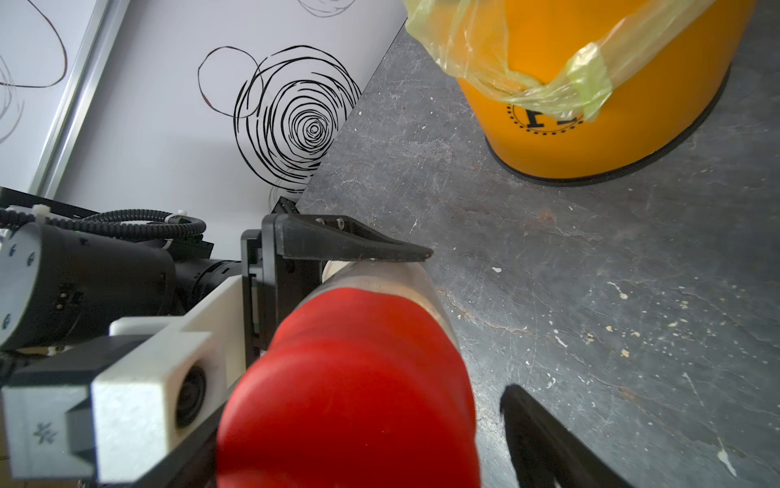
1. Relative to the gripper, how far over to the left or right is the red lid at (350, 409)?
0.7 centimetres to the left, roughly.
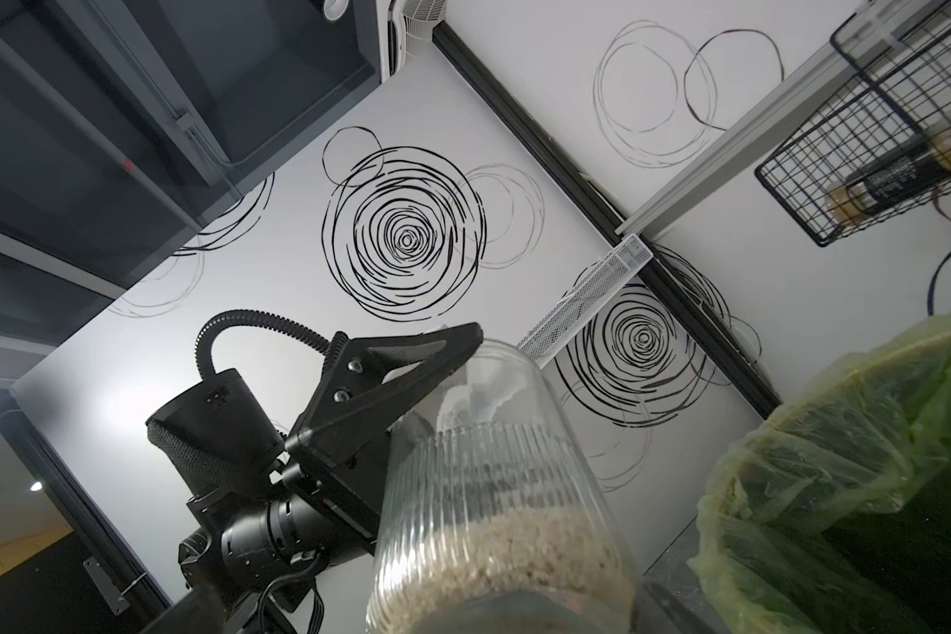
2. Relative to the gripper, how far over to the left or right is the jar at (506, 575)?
1.8 centimetres to the right, roughly.
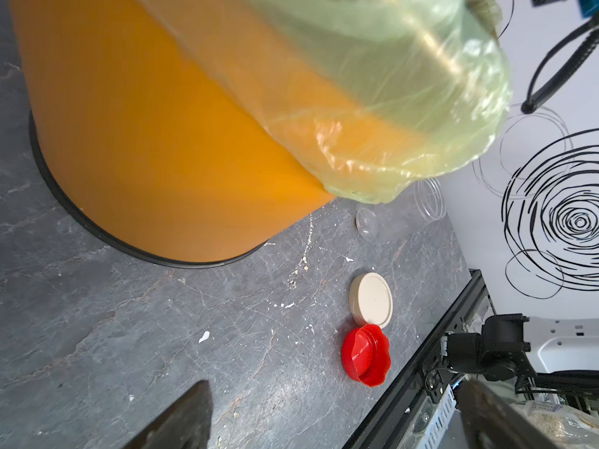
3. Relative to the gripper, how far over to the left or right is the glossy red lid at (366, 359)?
4.4 centimetres to the right, roughly.
